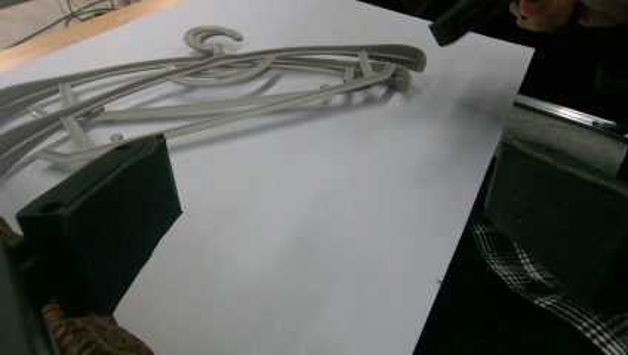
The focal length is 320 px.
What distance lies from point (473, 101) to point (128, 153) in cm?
37.2

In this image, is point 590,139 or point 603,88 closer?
point 603,88

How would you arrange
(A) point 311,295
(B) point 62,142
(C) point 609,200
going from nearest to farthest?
1. (C) point 609,200
2. (A) point 311,295
3. (B) point 62,142

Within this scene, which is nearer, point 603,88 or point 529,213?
point 529,213

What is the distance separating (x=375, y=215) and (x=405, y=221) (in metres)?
0.023

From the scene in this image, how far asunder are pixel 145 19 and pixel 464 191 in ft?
1.560

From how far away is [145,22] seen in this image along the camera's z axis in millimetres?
449

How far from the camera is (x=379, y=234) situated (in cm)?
24.2

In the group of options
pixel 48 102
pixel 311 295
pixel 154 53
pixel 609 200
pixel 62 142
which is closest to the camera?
pixel 609 200

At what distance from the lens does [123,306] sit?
7.75 inches

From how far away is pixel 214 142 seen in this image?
0.298 metres

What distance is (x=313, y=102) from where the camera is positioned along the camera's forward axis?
345 mm

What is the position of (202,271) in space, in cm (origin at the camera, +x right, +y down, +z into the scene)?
(-7.4, 6.4, 21.5)

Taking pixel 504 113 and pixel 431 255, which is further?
pixel 504 113

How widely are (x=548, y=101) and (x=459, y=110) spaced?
143.5 cm

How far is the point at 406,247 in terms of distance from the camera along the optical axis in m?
0.235

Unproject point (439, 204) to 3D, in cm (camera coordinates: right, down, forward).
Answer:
(10.4, 2.3, 26.3)

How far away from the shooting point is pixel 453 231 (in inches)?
9.70

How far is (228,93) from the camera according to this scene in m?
0.350

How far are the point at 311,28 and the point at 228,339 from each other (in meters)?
0.417

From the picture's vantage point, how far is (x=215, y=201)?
0.254m

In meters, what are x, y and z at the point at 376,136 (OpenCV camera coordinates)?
(0.063, -0.039, 0.314)

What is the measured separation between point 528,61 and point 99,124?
0.513 meters
